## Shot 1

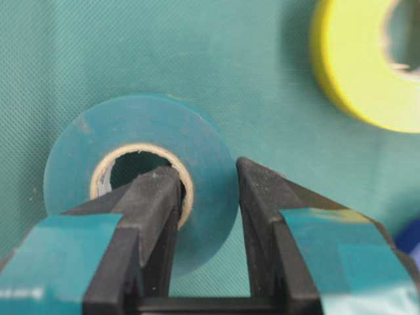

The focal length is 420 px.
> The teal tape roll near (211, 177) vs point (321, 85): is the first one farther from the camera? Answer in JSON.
{"value": false}
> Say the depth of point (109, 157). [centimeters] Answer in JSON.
{"value_cm": 13.8}
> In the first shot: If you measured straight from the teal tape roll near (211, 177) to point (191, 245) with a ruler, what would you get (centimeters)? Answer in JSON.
{"value_cm": 2.6}
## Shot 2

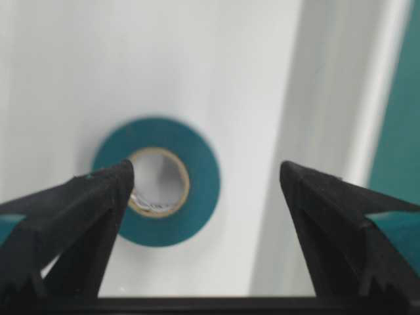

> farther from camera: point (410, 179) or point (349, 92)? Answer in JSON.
{"value": "point (410, 179)"}
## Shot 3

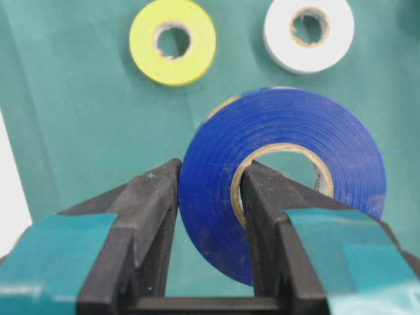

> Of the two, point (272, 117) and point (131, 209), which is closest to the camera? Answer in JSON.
{"value": "point (131, 209)"}
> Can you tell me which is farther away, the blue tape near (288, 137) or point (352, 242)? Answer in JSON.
{"value": "blue tape near (288, 137)"}
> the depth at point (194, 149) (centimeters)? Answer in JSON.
{"value_cm": 14.7}
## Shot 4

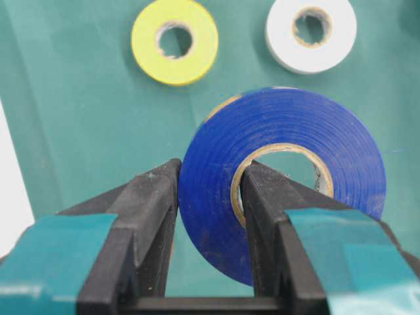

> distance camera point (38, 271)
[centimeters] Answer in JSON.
{"value_cm": 7.6}
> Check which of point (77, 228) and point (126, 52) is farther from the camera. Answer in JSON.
{"value": "point (126, 52)"}
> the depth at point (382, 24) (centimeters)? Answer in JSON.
{"value_cm": 38.0}
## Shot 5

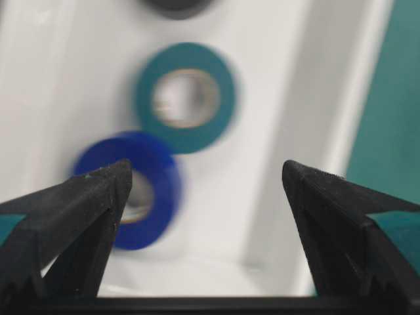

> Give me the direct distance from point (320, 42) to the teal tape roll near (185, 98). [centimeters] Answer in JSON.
{"value_cm": 9.8}
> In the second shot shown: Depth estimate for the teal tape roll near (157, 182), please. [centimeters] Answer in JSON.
{"value_cm": 24.2}
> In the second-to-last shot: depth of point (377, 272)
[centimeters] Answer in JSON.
{"value_cm": 7.4}
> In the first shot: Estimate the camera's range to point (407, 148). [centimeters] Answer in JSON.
{"value_cm": 18.0}
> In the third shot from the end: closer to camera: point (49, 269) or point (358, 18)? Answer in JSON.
{"value": "point (49, 269)"}
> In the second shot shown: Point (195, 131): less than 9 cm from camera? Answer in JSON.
{"value": false}
